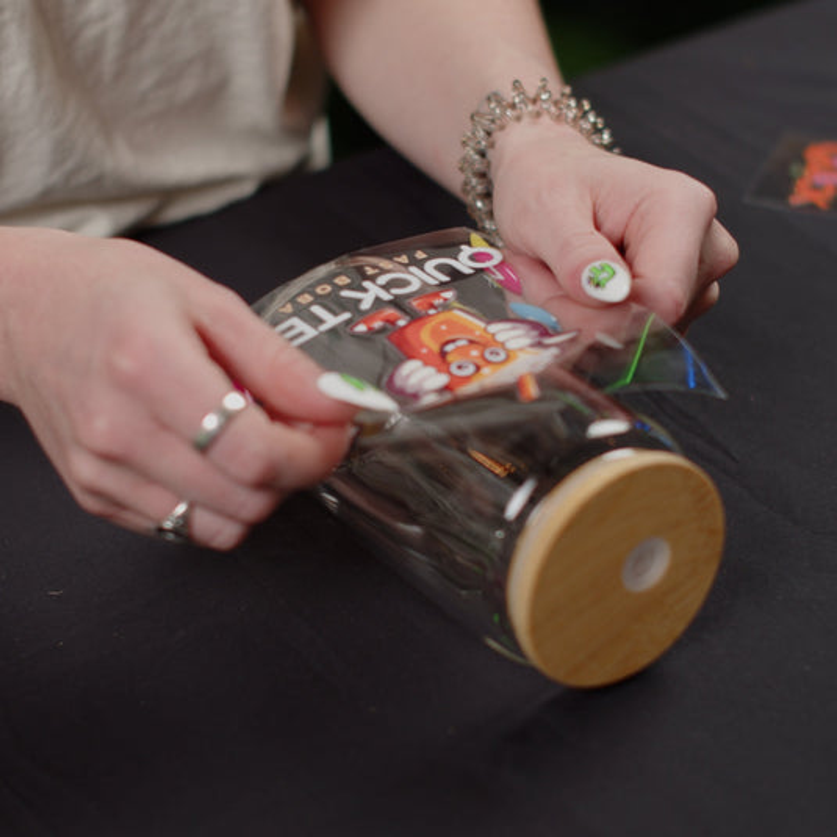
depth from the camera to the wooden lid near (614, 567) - 432mm.
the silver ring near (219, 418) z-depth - 408mm.
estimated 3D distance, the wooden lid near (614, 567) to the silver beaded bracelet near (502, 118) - 217mm.
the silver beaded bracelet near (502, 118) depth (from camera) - 582mm.
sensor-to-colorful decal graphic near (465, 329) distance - 464mm.
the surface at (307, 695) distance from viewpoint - 458mm.
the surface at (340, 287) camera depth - 493mm.
